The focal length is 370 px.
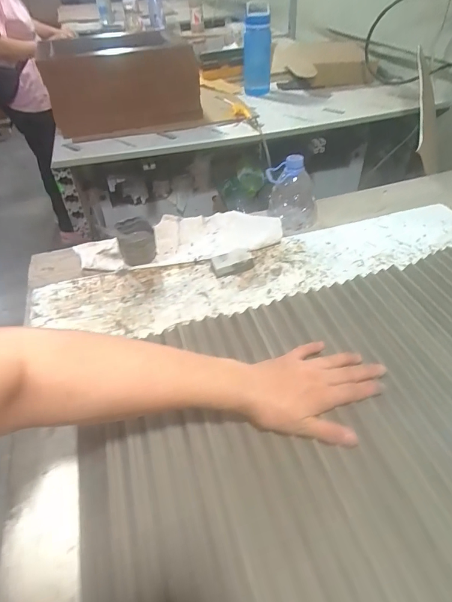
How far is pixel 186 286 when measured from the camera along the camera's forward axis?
631mm

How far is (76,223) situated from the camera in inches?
51.88

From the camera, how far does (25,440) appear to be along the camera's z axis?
0.44m

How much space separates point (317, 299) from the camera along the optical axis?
0.52 meters

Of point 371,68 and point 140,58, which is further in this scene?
point 371,68

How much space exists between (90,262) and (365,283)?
1.528ft

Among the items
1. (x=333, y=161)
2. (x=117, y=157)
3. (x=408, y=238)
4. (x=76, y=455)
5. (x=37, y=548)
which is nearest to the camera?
(x=37, y=548)

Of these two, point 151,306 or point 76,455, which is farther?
point 151,306

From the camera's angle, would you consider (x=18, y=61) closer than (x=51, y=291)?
No

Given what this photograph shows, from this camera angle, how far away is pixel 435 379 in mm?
411

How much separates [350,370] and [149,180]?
4.447 feet

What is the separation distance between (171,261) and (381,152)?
1132 millimetres

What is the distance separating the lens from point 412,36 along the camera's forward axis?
4.587 ft

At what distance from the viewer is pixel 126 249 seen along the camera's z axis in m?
0.64

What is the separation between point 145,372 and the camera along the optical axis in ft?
1.00

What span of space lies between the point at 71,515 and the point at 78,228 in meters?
1.15

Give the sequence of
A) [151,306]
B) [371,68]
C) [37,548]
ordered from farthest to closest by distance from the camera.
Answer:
[371,68] > [151,306] > [37,548]

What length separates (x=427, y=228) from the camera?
28.77 inches

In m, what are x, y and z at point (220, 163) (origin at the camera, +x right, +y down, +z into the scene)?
(-0.022, -0.578, 1.569)

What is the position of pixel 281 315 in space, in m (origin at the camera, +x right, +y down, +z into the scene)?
(0.076, 0.020, 0.507)

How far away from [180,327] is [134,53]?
1.15m

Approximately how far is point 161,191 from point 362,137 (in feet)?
3.00

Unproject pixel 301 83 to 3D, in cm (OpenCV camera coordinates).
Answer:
(30.4, -87.6, 150.2)
